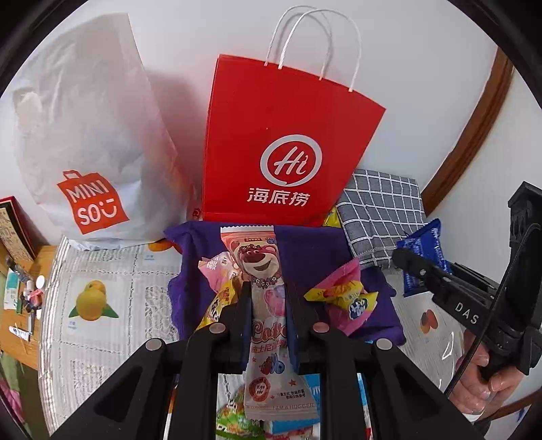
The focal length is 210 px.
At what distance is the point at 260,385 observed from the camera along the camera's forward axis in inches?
3.25

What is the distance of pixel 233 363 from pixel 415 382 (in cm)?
6.6

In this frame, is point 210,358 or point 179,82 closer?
point 210,358

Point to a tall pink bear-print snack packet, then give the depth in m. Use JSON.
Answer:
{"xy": [263, 271], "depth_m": 0.122}

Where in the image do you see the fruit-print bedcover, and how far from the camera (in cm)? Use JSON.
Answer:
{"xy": [102, 291], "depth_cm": 22.3}

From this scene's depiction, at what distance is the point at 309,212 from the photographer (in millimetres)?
348

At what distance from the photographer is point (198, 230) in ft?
0.994

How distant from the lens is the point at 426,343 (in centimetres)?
28.9

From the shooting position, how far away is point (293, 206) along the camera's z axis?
32.9 centimetres

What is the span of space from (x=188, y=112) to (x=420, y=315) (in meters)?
0.588

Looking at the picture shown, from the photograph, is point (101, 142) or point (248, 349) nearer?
point (248, 349)

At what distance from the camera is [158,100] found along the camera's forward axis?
236mm

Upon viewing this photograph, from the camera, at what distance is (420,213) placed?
47.8 cm

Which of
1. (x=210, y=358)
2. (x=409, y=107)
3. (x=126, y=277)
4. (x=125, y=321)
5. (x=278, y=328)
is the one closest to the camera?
(x=210, y=358)

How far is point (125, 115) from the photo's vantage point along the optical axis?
0.136 metres

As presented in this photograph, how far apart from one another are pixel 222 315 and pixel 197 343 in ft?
0.073

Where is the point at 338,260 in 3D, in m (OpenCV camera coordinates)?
(0.132, 0.048, 0.367)

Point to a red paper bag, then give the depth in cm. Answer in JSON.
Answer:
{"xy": [288, 142], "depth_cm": 23.5}

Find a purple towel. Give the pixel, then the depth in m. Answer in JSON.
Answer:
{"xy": [315, 247], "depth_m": 0.372}

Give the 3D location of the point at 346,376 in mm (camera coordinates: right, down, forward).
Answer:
(25, 45, 51)

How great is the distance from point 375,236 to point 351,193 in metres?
0.105

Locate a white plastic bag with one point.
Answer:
[85, 129]
